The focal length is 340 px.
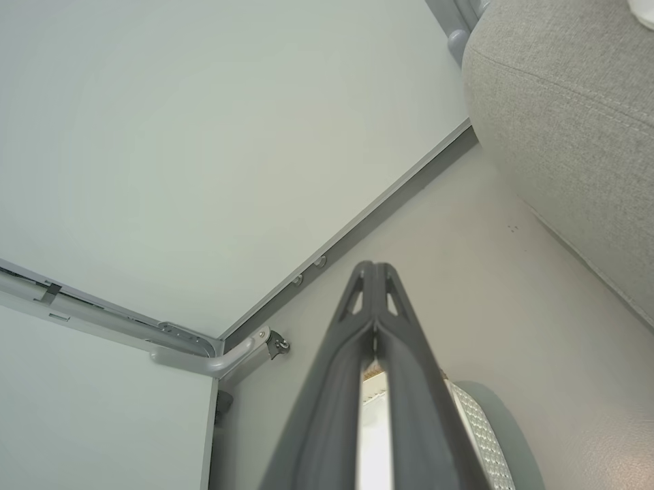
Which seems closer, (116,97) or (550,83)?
(550,83)

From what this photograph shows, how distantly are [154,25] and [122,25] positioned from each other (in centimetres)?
4.5

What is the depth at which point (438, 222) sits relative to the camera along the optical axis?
27.52 inches

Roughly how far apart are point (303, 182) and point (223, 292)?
1.240 feet

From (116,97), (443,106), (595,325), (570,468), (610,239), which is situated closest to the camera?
(610,239)

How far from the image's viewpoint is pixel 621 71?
0.180 metres

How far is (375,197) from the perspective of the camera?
2.519ft

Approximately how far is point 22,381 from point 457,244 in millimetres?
826

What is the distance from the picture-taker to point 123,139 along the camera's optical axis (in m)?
0.628

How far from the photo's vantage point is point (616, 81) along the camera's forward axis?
182 millimetres

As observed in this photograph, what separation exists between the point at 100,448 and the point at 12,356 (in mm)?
230

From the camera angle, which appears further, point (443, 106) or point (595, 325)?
point (443, 106)

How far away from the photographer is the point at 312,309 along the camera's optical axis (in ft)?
2.878

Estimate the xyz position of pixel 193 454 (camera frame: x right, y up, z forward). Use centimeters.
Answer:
(-28.5, -45.3, 74.3)

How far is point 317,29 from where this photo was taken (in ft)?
1.816

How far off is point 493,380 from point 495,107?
1.224 feet

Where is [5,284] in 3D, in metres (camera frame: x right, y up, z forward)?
(-0.652, -0.081, 0.722)

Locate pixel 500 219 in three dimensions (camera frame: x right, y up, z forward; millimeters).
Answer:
(319, 47, 586)

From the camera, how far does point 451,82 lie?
0.624m

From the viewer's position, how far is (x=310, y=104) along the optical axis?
62.9 cm

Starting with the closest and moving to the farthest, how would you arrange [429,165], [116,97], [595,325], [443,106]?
1. [595,325]
2. [116,97]
3. [443,106]
4. [429,165]

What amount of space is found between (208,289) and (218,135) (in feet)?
1.346

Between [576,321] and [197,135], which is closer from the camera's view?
[576,321]
